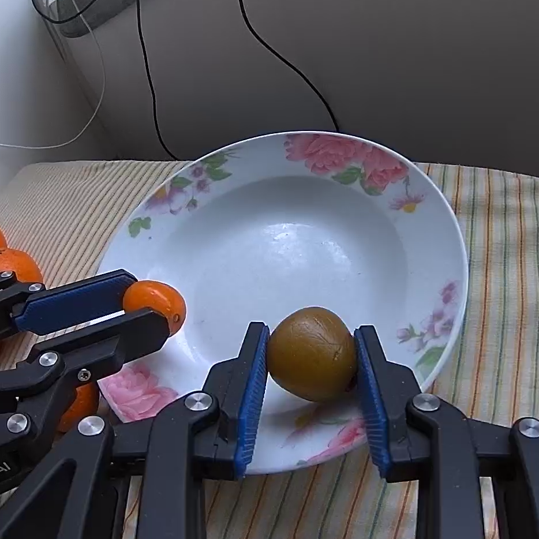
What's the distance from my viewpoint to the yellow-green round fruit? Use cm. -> about 10.5 cm
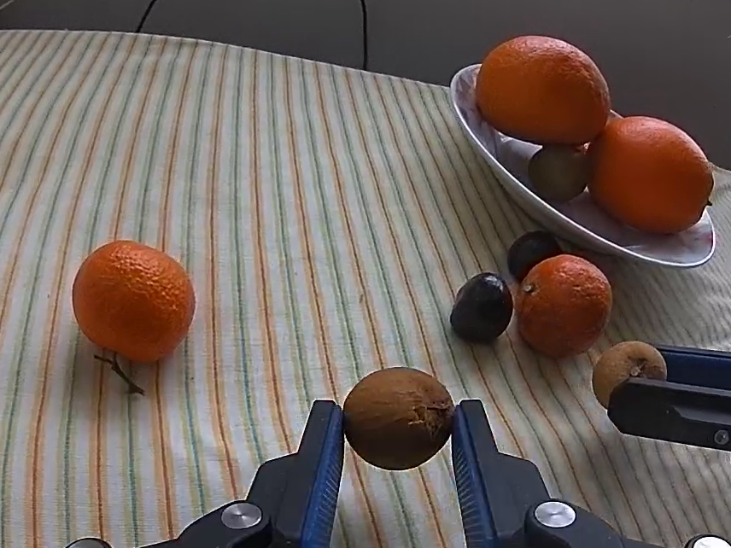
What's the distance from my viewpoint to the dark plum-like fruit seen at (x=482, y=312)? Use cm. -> about 18.5 cm
